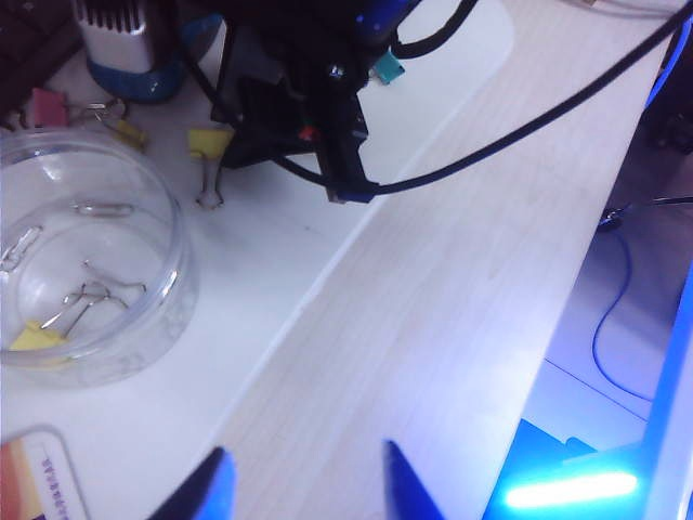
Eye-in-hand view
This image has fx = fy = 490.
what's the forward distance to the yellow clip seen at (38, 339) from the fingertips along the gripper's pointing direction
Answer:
Approx. 11.5 centimetres.
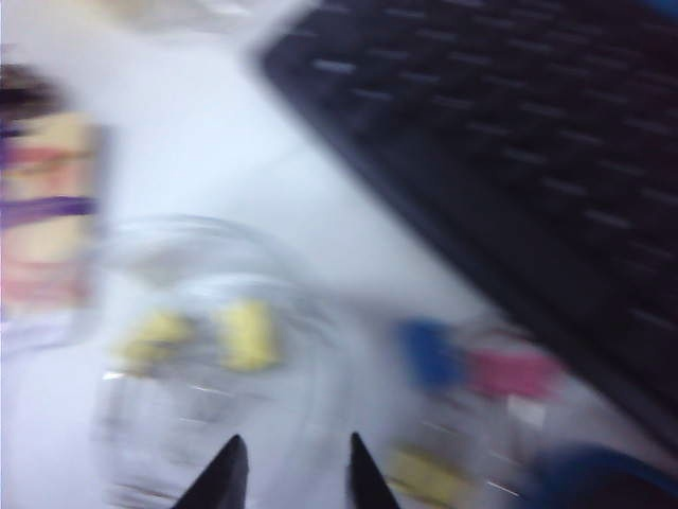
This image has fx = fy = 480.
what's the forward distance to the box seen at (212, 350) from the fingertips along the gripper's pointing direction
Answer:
Approx. 8.0 centimetres.
